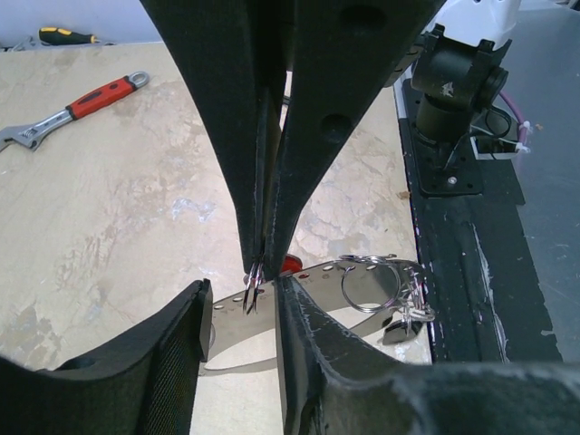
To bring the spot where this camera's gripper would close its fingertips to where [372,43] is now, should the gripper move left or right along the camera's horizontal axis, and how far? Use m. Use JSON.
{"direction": "right", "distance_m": 0.031}

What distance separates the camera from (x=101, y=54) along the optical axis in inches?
26.25

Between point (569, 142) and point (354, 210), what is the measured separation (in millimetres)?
281

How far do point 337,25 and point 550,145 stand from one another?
21.10 inches

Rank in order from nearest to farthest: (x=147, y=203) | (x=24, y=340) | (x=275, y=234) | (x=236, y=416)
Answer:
(x=275, y=234) < (x=236, y=416) < (x=24, y=340) < (x=147, y=203)

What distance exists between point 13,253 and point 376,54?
539 mm

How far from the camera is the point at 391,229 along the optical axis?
45.5 cm

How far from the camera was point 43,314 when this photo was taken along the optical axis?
1.373ft

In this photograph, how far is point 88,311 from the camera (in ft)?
1.37

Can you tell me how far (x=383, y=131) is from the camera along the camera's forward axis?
53.5cm

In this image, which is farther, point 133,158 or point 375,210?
point 133,158

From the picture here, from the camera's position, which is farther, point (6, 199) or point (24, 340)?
point (6, 199)

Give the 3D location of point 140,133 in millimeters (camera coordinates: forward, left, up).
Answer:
(559, 221, 123)

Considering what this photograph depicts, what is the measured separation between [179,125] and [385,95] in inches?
11.86

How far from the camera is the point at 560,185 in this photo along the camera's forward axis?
466 millimetres

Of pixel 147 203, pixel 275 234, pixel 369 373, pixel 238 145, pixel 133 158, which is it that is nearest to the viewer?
pixel 369 373

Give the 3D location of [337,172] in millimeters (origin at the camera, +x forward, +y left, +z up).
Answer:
(501, -60, 57)

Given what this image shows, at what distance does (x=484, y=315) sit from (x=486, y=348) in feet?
0.11

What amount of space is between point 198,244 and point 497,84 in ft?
1.17

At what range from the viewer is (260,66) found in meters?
0.08

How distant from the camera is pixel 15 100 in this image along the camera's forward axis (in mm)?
618

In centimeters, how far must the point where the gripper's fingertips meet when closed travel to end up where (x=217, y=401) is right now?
27.0

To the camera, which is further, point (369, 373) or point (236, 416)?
point (236, 416)

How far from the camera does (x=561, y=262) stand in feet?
1.37

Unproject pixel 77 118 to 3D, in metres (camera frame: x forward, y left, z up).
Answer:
(0.580, 0.329, 0.153)

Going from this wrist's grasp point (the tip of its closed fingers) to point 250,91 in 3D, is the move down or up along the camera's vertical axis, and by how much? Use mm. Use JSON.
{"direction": "up", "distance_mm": 53}

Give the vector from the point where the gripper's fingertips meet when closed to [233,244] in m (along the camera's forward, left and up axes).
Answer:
(0.308, 0.050, -0.006)
